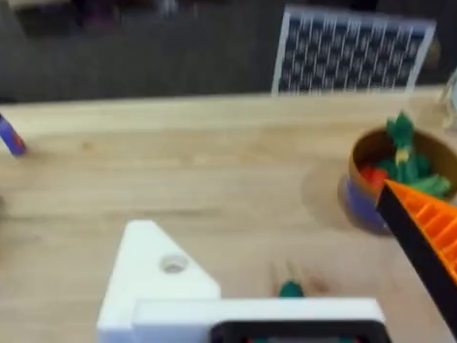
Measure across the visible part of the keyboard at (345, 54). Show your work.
Actual size ≈ 63.3 cm
Edge pixels: (278, 49), (423, 61)
Size in the image = √((423 − 278)² + (61 − 49)²) = 145 px
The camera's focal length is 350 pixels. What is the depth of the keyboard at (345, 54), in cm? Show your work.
Depth = focal length × actual size ÷ size in the image = 350 × 63.3 ÷ 145 = 152.8 cm
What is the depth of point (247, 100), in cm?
69.8
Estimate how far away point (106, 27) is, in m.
2.892
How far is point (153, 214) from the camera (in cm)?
53.7
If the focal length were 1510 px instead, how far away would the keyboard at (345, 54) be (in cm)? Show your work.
Depth = focal length × actual size ÷ size in the image = 1510 × 63.3 ÷ 145 = 659.2 cm
